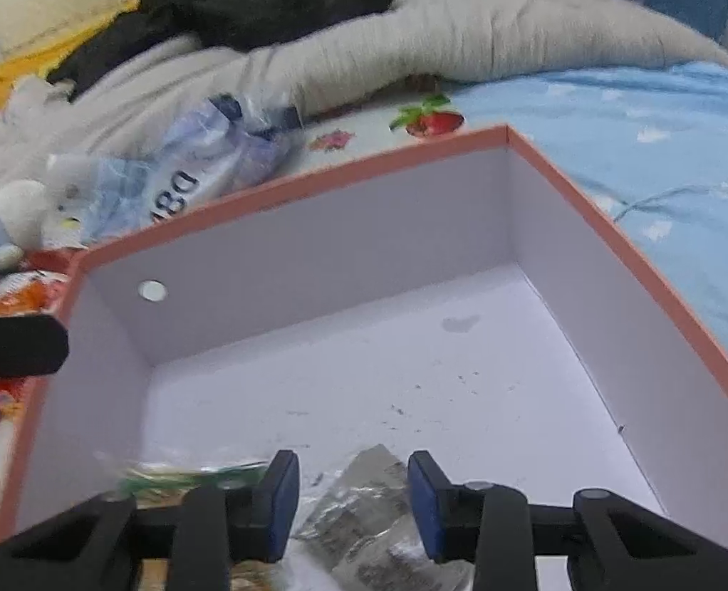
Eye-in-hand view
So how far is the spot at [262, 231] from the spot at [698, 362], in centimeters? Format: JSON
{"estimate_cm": 26.7}
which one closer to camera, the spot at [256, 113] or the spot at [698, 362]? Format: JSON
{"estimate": "spot at [698, 362]"}
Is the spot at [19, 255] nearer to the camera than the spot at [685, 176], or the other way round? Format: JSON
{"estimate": "spot at [685, 176]"}
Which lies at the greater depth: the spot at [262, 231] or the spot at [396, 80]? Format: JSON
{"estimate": "spot at [396, 80]"}
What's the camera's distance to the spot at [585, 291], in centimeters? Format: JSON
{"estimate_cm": 27.9}
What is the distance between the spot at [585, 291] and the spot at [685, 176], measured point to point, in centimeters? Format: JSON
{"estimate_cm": 26.9}
